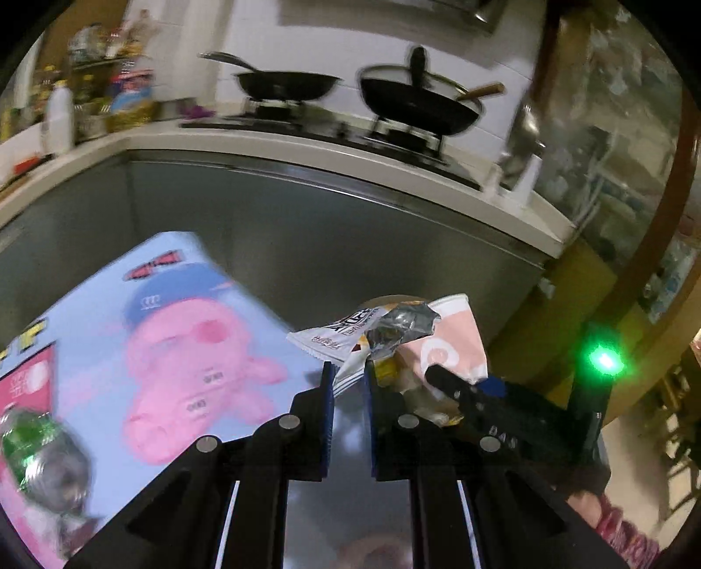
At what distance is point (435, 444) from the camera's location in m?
0.07

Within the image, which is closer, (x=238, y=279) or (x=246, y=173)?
(x=246, y=173)

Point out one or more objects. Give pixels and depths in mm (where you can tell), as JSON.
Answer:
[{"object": "crumpled snack wrapper", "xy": [350, 335]}, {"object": "crushed green can", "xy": [39, 455]}, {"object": "cartoon-pig cloth", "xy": [109, 350]}, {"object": "grey cabinet fronts", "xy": [350, 227], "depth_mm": 537}]

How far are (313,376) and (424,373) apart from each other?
0.332ft

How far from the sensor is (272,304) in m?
0.72

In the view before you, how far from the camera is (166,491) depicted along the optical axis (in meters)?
0.04

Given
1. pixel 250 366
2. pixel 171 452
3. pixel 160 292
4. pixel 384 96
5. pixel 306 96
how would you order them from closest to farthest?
pixel 171 452 < pixel 250 366 < pixel 160 292 < pixel 384 96 < pixel 306 96

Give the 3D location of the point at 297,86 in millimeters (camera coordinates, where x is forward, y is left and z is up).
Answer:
(508, 123, 542)

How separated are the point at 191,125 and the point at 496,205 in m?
0.74

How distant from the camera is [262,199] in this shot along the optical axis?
53.1cm

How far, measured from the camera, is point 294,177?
491 millimetres

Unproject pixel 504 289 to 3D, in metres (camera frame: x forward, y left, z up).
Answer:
(0.544, -0.366, 0.026)

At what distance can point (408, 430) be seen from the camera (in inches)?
2.90

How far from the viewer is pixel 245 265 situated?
2.151 ft

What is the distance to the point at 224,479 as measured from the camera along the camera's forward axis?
0.199 feet

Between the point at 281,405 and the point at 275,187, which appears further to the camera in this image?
the point at 275,187

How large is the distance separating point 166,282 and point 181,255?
4.9cm

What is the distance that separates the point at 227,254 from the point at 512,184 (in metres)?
0.74
